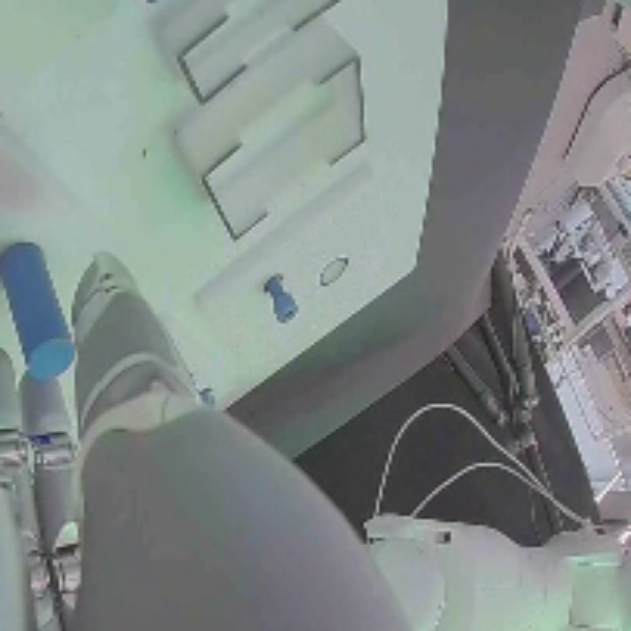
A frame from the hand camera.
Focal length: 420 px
Question: Find out if the surface at (45, 343) is farther than 0.2 metres from the camera
Yes or no?
Answer: no

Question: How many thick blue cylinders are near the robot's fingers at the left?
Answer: Just one

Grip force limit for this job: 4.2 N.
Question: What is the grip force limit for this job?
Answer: 4.2 N

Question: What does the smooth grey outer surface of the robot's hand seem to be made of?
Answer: It seems to be made of plastic.

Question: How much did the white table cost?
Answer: Can't tell from the photo

